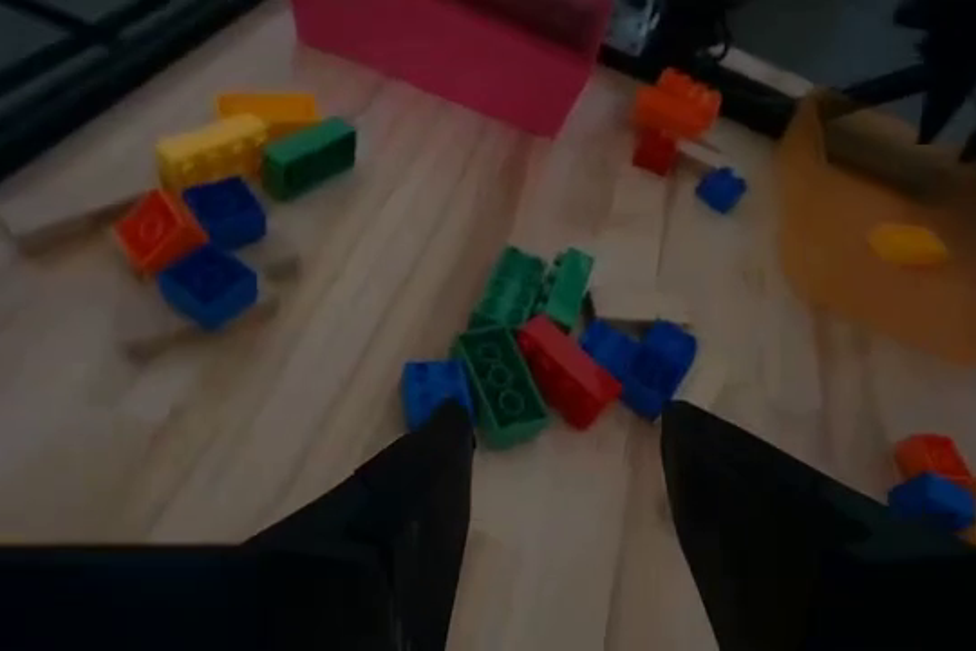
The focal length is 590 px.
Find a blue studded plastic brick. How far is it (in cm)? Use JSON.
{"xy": [210, 286], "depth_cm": 28.1}
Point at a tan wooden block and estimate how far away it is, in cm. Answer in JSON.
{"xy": [152, 326], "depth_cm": 28.7}
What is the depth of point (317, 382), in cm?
30.9
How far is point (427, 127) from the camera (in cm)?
46.5
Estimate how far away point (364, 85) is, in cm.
47.4
